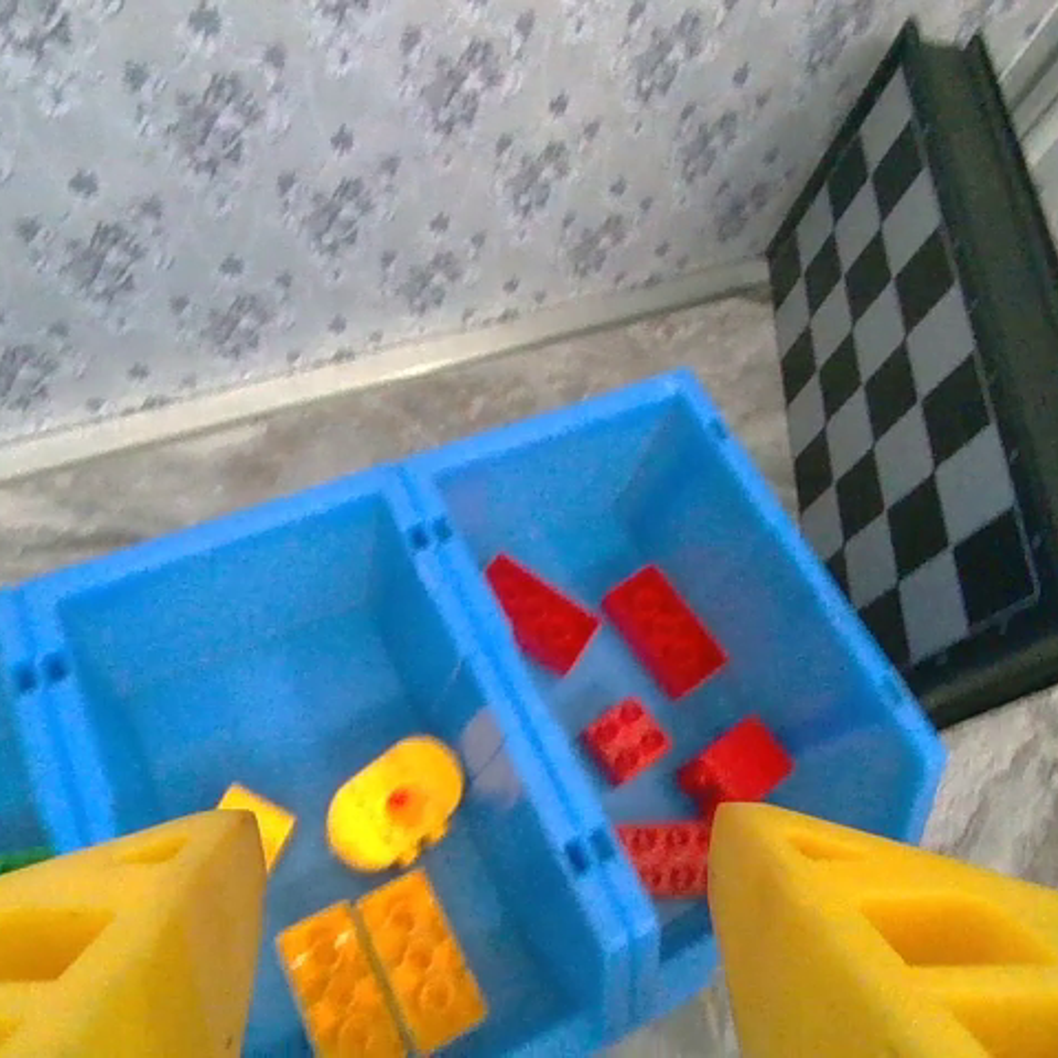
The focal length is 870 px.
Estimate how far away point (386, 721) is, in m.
0.42
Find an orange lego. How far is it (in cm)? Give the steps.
Position in the image: (340, 997)
Edges: (299, 1005), (378, 976)
Span in the image = sqrt((378 - 299)^2 + (1005 - 976)^2) = 84 px
Physical span ≈ 3.3 cm
Distance from the camera = focal length * physical span / span in the image = 870 * 3.3 / 84 = 34.2 cm
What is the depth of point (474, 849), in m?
0.40
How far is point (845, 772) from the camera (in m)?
0.38
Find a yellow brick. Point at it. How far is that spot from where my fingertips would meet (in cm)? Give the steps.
Where the fingertips would meet: at (483, 855), depth ≈ 9.3 cm
Yellow brick: at (433, 986), depth ≈ 35.4 cm
Forward = object depth - fingertip depth = 35.4 - 9.3 = 26.1 cm
Right of the fingertips ≈ -1.7 cm
Down from the fingertips ≈ 15.3 cm
Straight-line distance = sqrt(forward^2 + right^2 + down^2) = sqrt(26.1^2 + (-1.7)^2 + 15.3^2) = 30.3 cm
